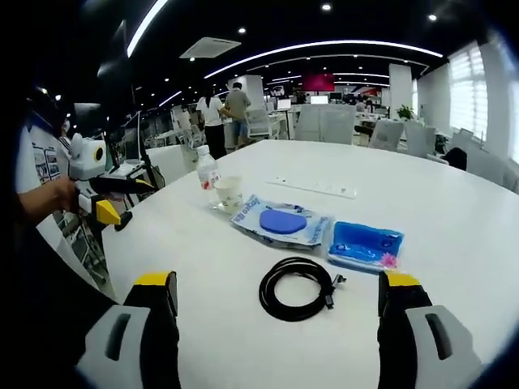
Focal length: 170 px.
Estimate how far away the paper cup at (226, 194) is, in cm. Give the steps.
Real size ≈ 6.2 cm
Endpoints: (218, 196), (242, 193)
Apparent size = sqrt((242 - 218)^2 + (196 - 193)^2) = 24 px
Depth = focal length * real size / apparent size = 170 * 6.2 / 24 = 43.9 cm
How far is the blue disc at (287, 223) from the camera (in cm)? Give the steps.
Real size ≈ 10.9 cm
Endpoints: (259, 218), (304, 227)
Apparent size = sqrt((304 - 259)^2 + (227 - 218)^2) = 46 px
Depth = focal length * real size / apparent size = 170 * 10.9 / 46 = 40.3 cm
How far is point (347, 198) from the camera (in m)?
0.474
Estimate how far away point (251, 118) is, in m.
3.545
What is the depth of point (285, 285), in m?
0.264
